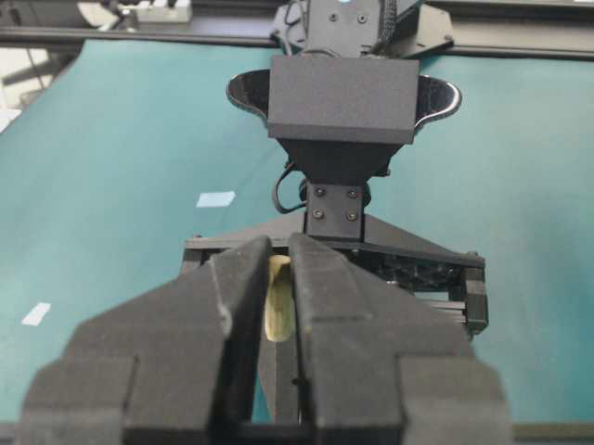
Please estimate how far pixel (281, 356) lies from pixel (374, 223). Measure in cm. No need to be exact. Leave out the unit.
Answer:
8
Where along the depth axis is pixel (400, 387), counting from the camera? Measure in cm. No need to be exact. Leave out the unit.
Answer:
8
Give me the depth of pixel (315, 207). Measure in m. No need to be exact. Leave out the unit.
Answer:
0.28
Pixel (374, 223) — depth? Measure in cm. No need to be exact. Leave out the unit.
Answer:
29
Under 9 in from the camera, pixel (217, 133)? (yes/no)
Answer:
No
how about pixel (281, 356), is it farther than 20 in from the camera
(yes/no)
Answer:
No
